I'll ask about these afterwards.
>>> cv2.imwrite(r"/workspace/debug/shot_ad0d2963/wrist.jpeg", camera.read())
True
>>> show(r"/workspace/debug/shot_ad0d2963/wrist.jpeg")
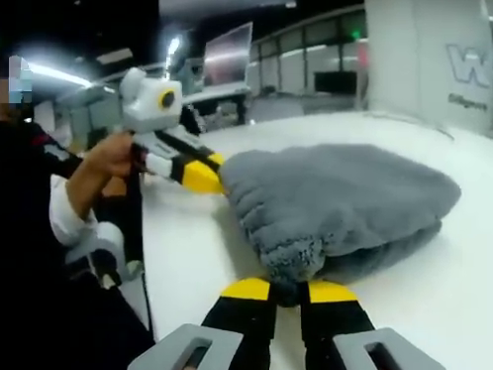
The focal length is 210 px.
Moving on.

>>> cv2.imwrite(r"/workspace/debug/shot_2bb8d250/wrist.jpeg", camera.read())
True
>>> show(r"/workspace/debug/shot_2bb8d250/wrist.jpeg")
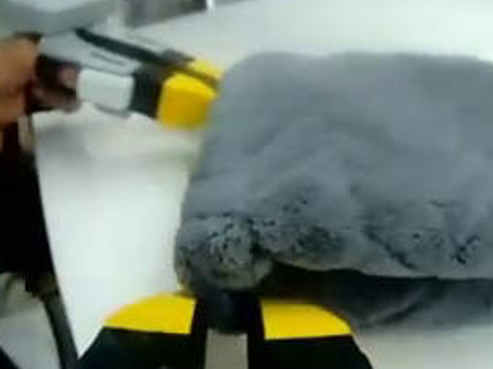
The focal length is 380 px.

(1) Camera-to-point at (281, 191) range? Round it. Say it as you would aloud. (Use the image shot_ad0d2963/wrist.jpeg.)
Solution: Thirteen centimetres
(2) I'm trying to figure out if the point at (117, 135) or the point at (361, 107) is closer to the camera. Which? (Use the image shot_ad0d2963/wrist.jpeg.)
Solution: The point at (117, 135)
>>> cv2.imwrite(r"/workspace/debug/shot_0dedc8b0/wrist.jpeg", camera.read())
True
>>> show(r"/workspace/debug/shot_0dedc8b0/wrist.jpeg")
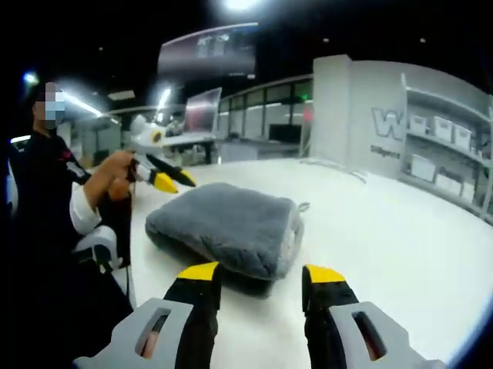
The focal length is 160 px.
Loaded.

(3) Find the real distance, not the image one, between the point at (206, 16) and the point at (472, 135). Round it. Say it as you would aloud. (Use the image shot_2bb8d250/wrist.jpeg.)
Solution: Fifty-eight centimetres
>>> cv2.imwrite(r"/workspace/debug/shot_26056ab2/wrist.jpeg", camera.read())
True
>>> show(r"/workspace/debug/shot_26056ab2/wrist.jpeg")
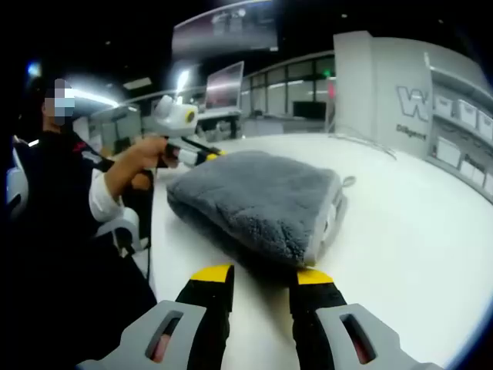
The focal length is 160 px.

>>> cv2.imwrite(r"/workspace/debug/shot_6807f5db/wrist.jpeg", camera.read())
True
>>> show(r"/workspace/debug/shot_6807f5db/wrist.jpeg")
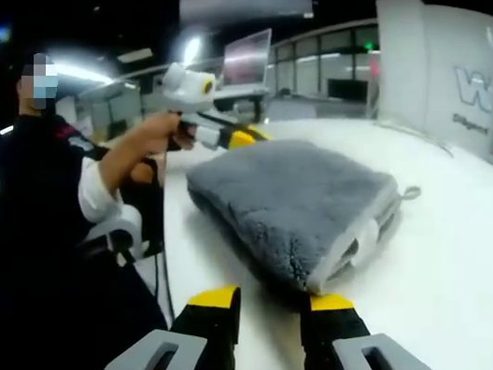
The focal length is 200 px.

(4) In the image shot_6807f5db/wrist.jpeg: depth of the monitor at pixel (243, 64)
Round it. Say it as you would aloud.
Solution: Seventy-four centimetres
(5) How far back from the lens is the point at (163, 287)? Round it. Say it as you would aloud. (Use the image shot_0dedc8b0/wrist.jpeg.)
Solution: Fourteen centimetres
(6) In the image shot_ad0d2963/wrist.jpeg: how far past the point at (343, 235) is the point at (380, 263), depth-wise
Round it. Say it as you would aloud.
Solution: Four centimetres
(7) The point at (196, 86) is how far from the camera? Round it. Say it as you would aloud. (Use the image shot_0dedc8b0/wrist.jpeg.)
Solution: Seventy centimetres
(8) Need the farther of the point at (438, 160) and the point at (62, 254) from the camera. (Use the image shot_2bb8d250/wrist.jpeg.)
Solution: The point at (62, 254)
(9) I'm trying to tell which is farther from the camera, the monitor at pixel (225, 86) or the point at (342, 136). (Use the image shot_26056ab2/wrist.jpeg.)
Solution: The point at (342, 136)
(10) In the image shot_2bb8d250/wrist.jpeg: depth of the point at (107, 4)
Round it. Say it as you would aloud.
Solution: Twenty-four centimetres
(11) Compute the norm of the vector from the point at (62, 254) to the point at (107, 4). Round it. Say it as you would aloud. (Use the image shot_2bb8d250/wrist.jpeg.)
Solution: Eighteen centimetres
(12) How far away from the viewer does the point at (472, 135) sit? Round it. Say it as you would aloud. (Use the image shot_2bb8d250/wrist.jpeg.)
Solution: Twelve centimetres
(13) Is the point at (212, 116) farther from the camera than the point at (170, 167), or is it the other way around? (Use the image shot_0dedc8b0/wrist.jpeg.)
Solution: The point at (212, 116)
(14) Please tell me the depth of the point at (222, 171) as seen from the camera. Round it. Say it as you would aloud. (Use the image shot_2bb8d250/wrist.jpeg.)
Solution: Twelve centimetres
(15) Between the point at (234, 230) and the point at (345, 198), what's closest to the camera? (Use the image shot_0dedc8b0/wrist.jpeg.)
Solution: The point at (234, 230)
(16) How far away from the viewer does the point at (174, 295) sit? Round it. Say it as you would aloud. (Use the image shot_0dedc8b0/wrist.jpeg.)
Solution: Six centimetres
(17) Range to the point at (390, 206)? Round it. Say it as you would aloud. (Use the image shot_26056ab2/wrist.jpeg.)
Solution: Twenty-one centimetres
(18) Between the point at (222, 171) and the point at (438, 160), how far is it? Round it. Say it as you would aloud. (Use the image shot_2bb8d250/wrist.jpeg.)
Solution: Seven centimetres
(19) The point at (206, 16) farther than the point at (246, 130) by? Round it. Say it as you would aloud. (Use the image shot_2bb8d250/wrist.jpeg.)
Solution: Forty-seven centimetres
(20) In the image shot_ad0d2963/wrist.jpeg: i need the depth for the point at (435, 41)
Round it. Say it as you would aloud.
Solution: One hundred twenty-five centimetres
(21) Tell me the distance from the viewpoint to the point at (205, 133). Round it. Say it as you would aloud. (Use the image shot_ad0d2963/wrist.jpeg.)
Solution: Sixty-nine centimetres
